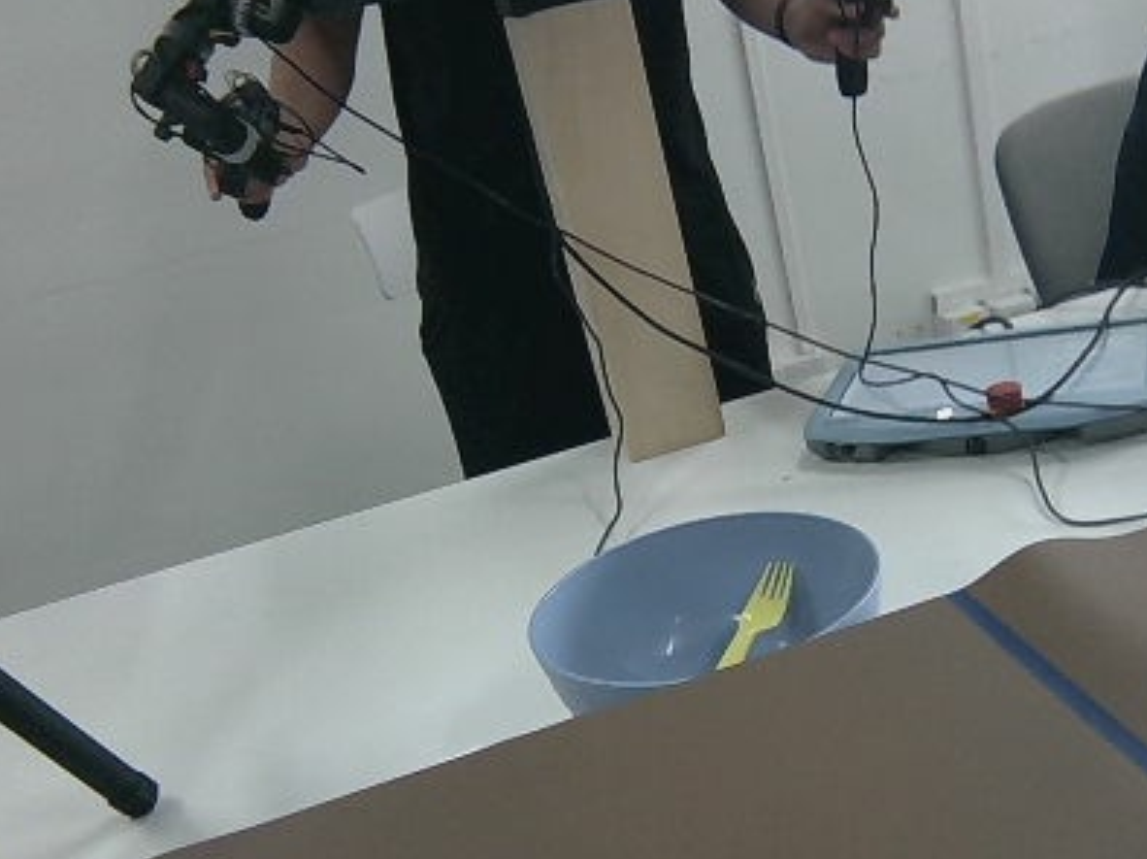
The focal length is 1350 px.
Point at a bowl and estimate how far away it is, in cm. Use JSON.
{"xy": [636, 621], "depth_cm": 79.3}
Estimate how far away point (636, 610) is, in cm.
79.7
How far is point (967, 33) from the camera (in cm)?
251.5
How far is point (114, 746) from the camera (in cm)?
93.5
